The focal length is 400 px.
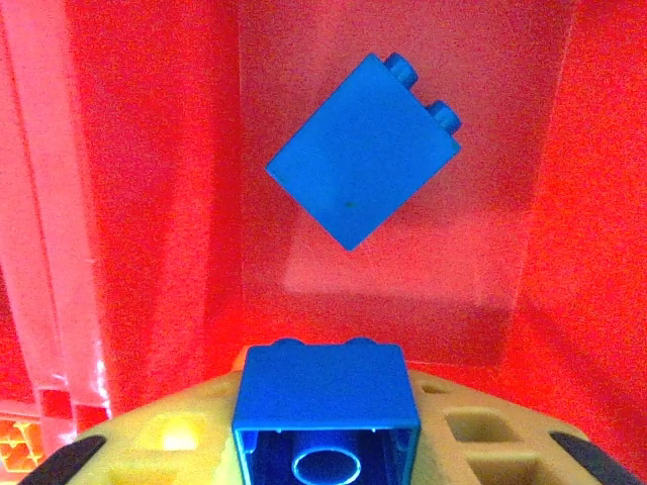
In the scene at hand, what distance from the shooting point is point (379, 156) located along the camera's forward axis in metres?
0.098

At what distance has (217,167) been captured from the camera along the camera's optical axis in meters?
0.115

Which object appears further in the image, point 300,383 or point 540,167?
point 540,167

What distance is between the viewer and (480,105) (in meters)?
0.121

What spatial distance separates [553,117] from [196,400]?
12.4 cm

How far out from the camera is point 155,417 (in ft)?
0.227

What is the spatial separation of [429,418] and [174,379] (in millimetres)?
63

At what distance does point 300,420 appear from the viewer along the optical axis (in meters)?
0.067

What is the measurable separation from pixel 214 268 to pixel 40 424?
2.18 inches

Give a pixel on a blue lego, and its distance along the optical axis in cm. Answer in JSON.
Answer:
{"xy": [326, 402], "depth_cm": 7.0}

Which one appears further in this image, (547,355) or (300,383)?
(547,355)

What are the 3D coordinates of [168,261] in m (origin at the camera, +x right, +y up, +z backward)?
(-0.034, -0.004, -0.091)

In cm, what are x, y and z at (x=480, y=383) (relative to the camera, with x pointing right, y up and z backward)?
(5.9, -5.1, -14.3)

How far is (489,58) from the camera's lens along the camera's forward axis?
11.7 centimetres

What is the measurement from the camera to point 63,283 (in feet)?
0.220

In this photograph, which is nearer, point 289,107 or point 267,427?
point 267,427

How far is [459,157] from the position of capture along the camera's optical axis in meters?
0.126

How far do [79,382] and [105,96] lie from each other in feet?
0.169
